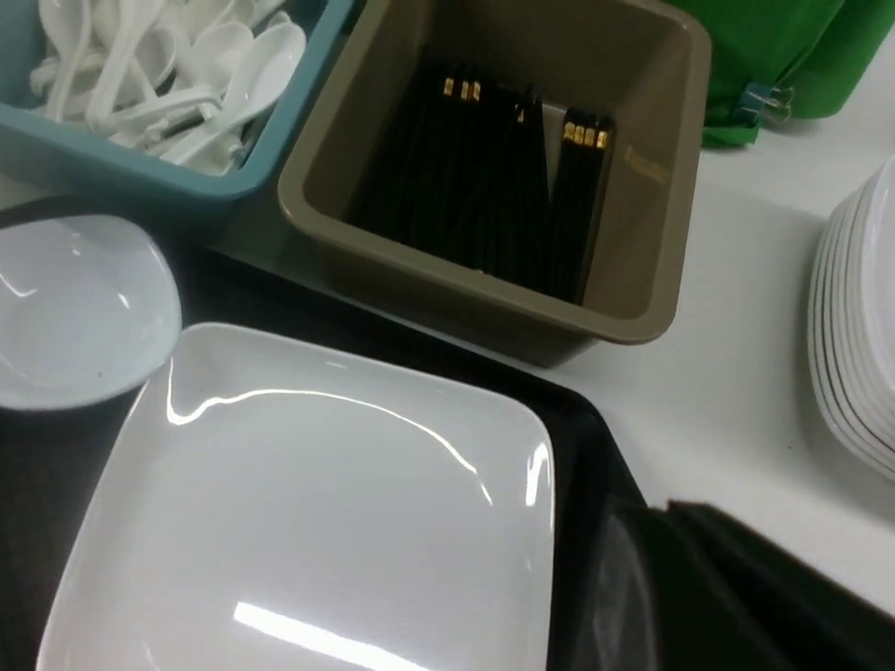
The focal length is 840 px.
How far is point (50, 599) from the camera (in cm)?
41.6
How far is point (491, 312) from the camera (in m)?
0.49
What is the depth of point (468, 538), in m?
0.46
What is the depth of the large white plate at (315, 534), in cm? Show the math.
Physical size ≈ 24.8 cm
Opposite edges: (93, 497), (553, 497)
Size in the image = 553 - 93 = 460 px
Depth = focal length × physical size / size in the image = 840 × 24.8 / 460 = 45.3 cm
